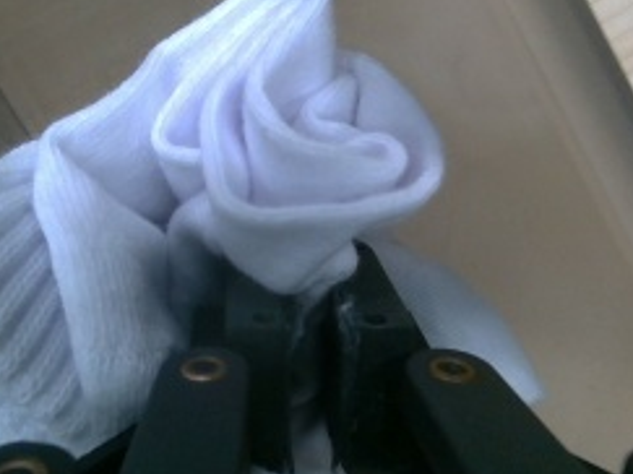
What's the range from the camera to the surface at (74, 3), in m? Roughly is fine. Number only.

0.12

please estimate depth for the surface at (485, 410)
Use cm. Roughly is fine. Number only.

7

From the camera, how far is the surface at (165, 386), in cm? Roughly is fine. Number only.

7

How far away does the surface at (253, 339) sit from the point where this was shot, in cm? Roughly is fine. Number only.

7

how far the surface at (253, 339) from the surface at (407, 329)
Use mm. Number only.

21

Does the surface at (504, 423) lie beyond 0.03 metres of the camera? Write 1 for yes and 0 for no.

1

